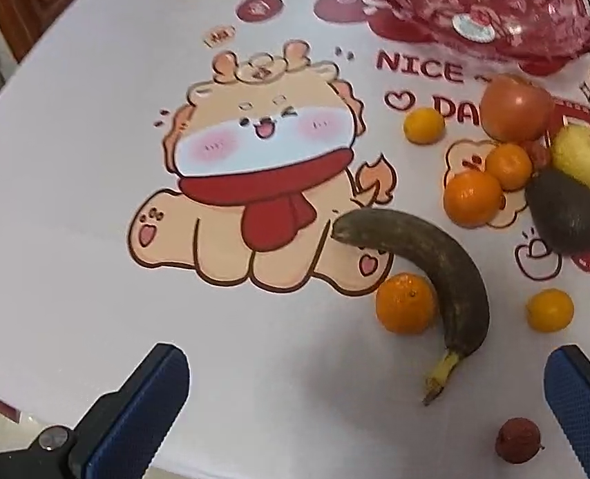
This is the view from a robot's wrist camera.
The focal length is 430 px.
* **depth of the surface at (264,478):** 245mm
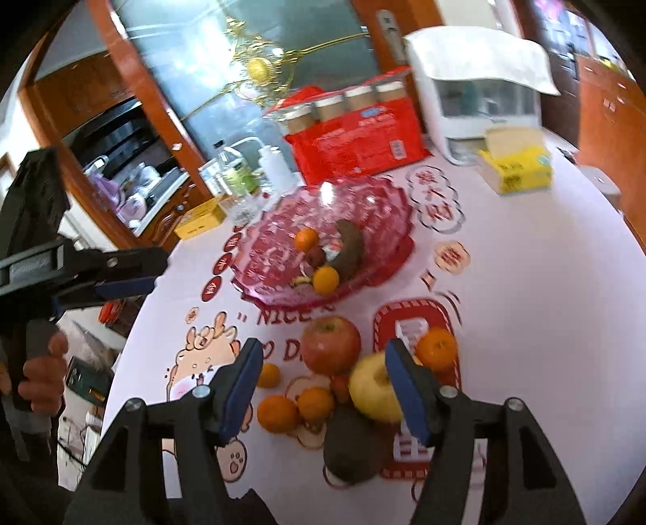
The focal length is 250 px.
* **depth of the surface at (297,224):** 439mm
